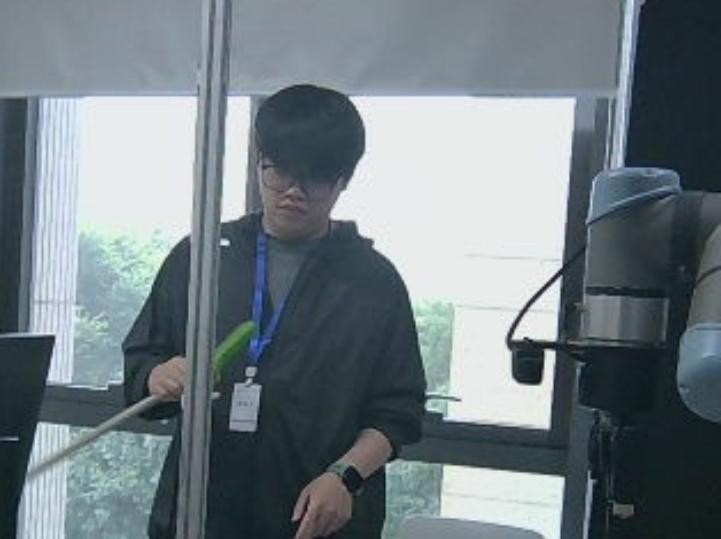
For the spot at <607, 202> and the spot at <306, 239>, whose distance to the camera is larger?
A. the spot at <607, 202> B. the spot at <306, 239>

B

